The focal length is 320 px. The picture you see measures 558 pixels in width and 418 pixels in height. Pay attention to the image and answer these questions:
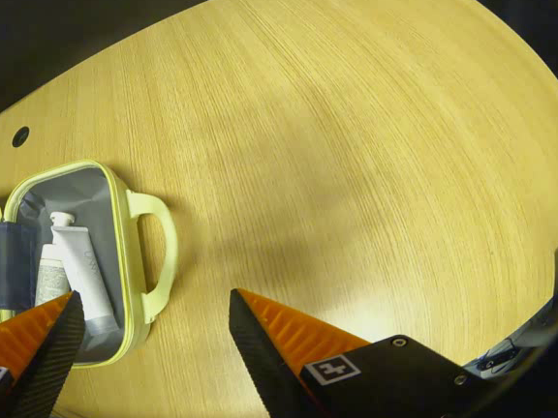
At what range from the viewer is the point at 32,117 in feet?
1.497

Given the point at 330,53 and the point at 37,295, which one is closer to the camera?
the point at 37,295

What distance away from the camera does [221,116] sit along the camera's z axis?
1.348 ft

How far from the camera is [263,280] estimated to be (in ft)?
1.121

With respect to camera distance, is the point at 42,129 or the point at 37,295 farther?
the point at 42,129

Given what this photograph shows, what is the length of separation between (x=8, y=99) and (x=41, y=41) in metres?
0.198

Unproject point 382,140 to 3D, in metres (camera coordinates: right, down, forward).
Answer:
(0.139, -0.089, 0.379)

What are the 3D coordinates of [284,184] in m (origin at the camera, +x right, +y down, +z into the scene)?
(0.007, -0.033, 0.374)

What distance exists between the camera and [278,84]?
0.419 metres

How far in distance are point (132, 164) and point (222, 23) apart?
34.0cm

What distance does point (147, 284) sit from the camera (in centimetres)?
33.7

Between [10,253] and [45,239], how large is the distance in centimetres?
6.6

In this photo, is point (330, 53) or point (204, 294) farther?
point (330, 53)

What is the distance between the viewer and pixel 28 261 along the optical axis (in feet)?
1.044

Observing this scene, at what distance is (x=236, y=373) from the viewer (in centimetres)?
31.4

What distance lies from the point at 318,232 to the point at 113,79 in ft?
1.505

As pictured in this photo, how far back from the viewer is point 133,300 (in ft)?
0.921
